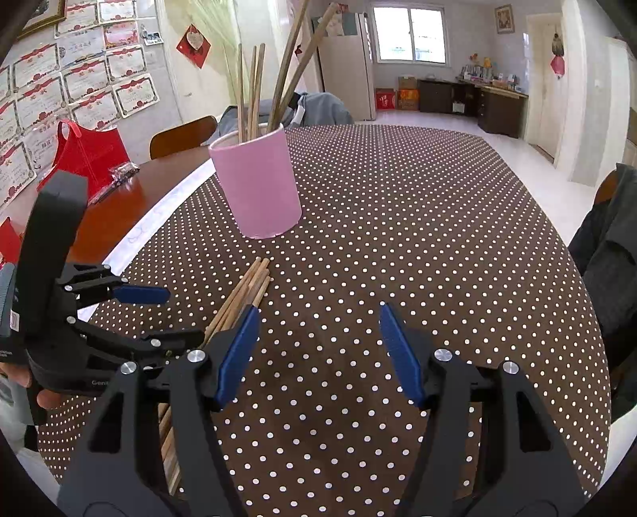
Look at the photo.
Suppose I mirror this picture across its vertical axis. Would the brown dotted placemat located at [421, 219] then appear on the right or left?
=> left
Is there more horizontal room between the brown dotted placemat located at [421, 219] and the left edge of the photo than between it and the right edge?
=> yes
